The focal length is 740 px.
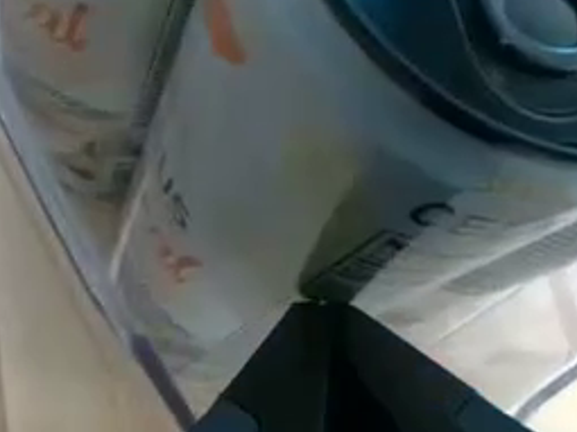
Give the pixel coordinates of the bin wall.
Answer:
(44,184)

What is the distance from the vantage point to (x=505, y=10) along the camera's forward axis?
79 mm

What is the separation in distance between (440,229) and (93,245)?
13.9cm

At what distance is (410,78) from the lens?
0.07 m

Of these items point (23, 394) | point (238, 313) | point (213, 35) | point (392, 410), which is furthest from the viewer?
point (23, 394)

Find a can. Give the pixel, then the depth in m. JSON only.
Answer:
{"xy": [476, 48], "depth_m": 0.077}

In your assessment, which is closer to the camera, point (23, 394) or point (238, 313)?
point (238, 313)

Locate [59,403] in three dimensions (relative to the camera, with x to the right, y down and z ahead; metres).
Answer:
(-0.061, 0.050, 0.194)

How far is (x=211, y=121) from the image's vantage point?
9.9 centimetres

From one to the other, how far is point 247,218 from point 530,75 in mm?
43

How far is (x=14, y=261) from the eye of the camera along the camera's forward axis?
0.659ft

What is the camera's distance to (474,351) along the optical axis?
0.24 m

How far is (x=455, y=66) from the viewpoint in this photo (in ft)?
0.25

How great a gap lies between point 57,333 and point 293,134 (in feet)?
0.44

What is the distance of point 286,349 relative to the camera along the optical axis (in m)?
0.09

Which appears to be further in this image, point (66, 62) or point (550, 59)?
point (66, 62)

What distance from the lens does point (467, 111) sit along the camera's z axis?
74 mm

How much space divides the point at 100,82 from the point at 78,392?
9.3 cm

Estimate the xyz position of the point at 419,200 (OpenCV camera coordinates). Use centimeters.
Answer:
(1.5, -0.2, 8.6)
